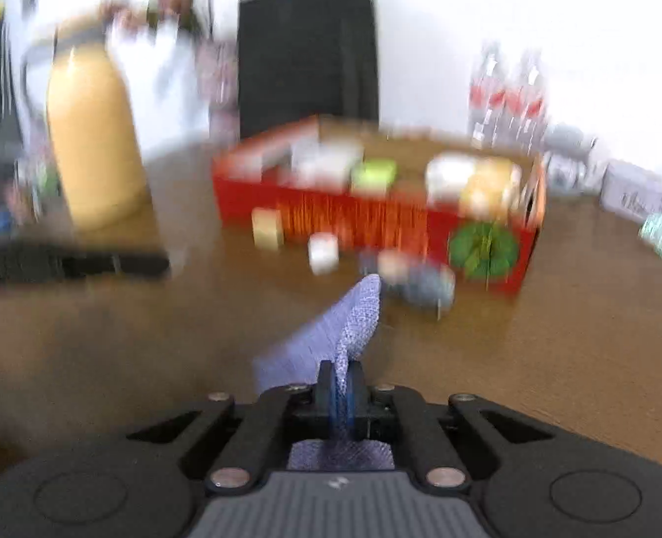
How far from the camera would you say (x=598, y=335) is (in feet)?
0.75

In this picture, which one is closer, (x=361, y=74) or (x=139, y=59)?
(x=361, y=74)

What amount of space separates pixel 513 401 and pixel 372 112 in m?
0.56

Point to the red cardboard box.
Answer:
(349,219)

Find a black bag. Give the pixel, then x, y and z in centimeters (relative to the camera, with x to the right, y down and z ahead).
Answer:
(310, 56), at (-3.5, -34.6, 53.0)

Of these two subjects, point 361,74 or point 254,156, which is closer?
point 254,156

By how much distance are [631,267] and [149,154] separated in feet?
2.92

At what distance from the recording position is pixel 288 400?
89mm

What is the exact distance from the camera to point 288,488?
0.05 m

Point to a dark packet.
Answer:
[418, 281]

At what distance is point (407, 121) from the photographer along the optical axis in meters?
0.62

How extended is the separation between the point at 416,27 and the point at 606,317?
0.53 metres

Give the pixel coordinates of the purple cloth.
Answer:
[347,323]

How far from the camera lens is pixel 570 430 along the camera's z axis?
0.17m

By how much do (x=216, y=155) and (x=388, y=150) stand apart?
1.113 ft

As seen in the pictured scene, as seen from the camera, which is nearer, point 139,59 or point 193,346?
point 193,346

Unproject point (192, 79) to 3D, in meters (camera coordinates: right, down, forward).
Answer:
(-0.368, -0.504, 0.836)

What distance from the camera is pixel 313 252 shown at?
0.32 metres

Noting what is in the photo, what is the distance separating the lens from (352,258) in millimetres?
325

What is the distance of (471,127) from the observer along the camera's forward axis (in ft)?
1.75

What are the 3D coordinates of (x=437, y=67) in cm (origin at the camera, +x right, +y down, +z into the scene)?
(17.7, -34.1, 53.8)

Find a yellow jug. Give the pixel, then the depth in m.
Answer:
[92, 145], 0.406 m
